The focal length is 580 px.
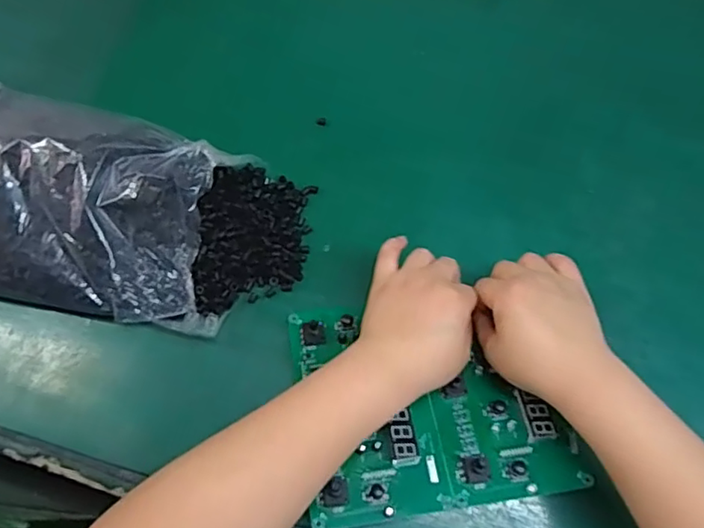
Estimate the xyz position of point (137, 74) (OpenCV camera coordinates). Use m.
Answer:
(-0.235, -0.207, 0.609)

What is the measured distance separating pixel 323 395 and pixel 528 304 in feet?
0.504

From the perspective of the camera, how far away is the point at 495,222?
537 millimetres

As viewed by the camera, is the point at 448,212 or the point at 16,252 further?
the point at 448,212

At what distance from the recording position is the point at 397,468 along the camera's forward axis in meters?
0.435

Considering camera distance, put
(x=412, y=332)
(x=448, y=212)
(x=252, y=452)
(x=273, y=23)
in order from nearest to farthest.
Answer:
(x=252, y=452)
(x=412, y=332)
(x=448, y=212)
(x=273, y=23)

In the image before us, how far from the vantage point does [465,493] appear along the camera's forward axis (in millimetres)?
427

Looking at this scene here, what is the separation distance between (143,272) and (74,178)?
0.094 m

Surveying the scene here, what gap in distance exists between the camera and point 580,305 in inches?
16.72

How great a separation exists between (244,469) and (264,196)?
0.841ft

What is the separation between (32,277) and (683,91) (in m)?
0.635

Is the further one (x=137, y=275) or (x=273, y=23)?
(x=273, y=23)

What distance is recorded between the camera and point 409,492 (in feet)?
1.400

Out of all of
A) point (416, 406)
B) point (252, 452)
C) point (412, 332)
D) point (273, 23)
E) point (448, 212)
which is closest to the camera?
point (252, 452)

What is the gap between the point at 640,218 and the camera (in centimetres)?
53.5

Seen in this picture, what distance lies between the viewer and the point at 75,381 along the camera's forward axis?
0.487 metres

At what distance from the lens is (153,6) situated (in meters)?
0.632

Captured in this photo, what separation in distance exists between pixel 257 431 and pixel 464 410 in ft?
0.557

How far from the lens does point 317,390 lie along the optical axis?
387 millimetres

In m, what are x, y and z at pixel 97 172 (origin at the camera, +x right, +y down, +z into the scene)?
(-0.206, -0.075, 0.457)

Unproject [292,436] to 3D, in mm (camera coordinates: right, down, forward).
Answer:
(-37, 106, 368)

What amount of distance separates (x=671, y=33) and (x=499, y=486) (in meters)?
0.480

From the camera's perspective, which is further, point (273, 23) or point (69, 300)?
point (273, 23)
